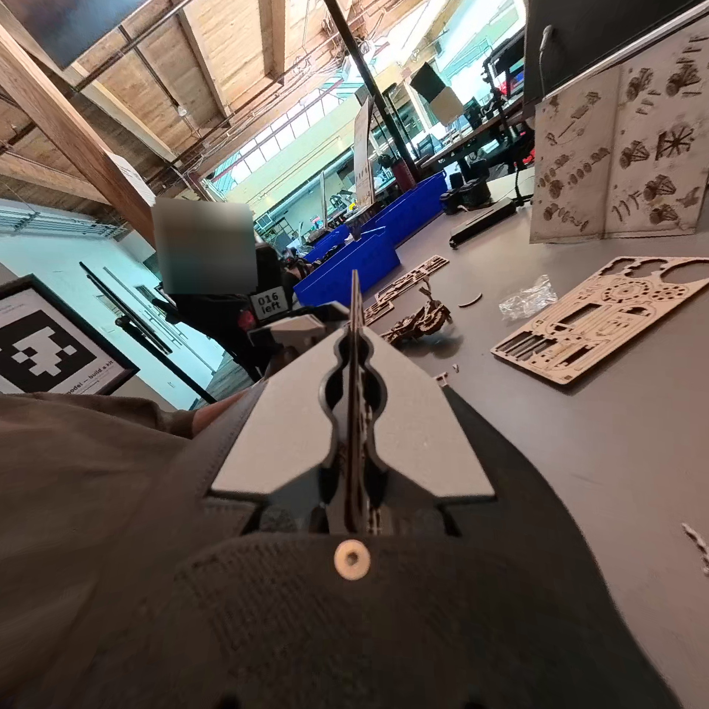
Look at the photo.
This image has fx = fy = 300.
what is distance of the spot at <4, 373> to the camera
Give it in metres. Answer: 0.614 m or so.
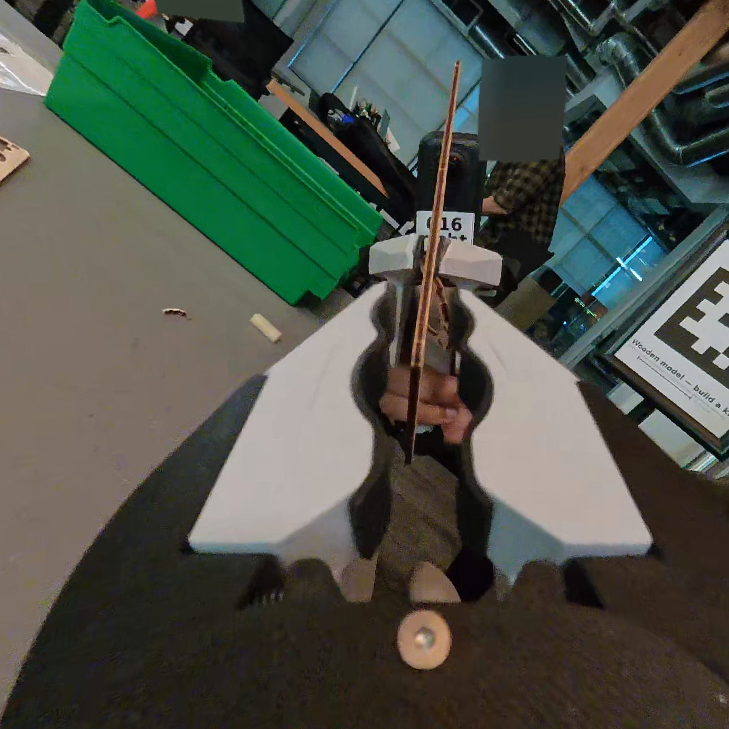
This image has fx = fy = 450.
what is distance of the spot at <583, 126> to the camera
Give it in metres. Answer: 4.375 m or so.
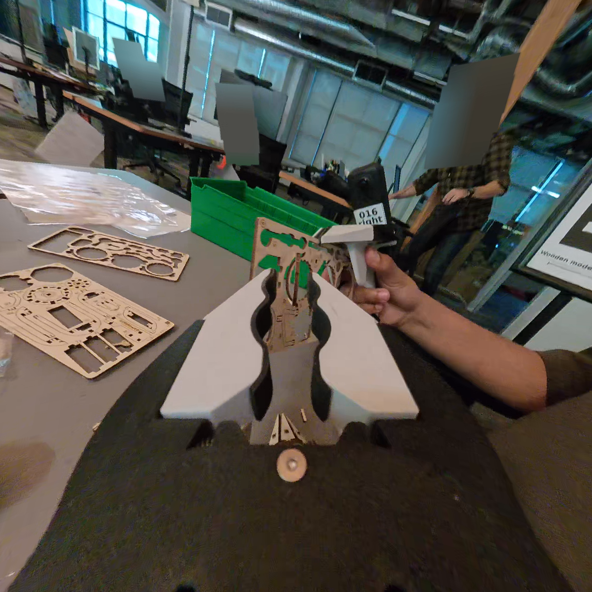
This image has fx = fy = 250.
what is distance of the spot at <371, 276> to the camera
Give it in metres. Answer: 0.297 m or so.
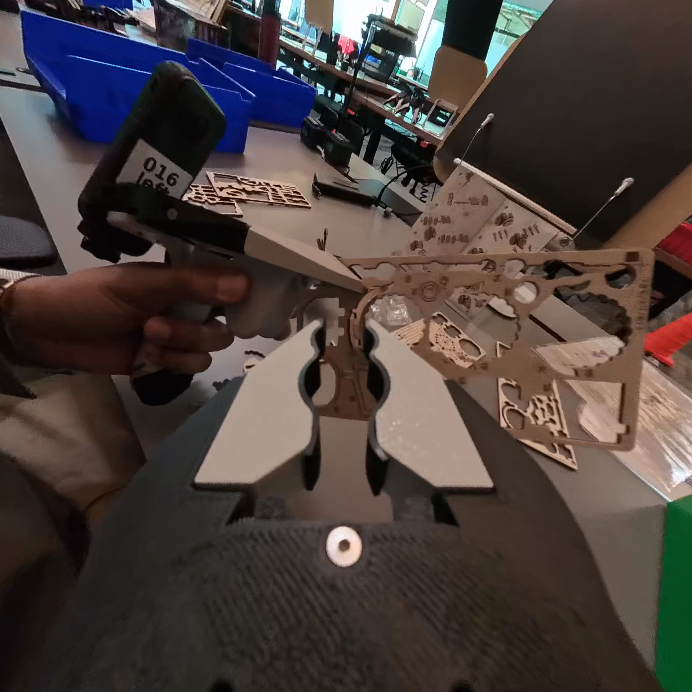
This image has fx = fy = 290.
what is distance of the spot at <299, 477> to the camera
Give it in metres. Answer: 0.071 m or so.
